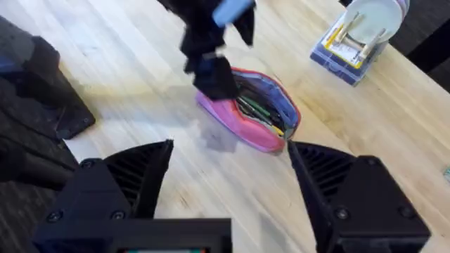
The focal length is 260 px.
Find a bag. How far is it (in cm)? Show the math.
Pixel: (254, 126)
Edges: (231, 131), (273, 79)
Apparent span = sqrt((273 - 231)**2 + (131 - 79)**2) = 67 px
Actual span ~ 13.0 cm
Depth = focal length * actual span / apparent span = 260 * 13.0 / 67 = 50.4 cm
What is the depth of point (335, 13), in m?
0.705
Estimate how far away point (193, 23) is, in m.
0.312
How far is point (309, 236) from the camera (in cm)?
48.8
